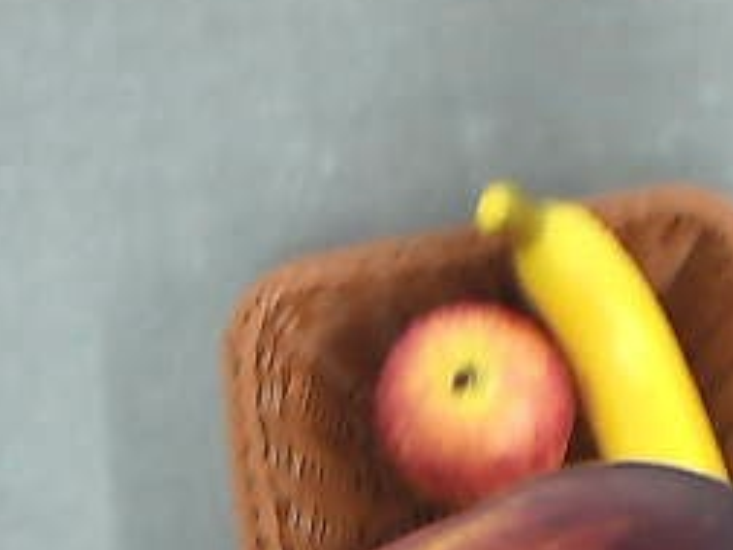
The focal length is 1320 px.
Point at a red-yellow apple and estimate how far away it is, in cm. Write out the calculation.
Location: (472, 400)
Endpoints: (378, 437), (564, 360)
Size in pixels = sqrt((564 - 378)^2 + (437 - 360)^2) = 201 px
Physical size: about 6.7 cm
Distance from the camera = focal length * physical size / size in pixels = 1320 * 6.7 / 201 = 44.0 cm
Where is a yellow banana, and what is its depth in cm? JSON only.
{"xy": [597, 301], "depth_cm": 44.2}
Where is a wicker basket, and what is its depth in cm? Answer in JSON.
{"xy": [312, 330], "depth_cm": 47.4}
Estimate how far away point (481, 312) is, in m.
0.44
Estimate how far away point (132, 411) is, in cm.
51.7
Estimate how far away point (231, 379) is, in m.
0.46
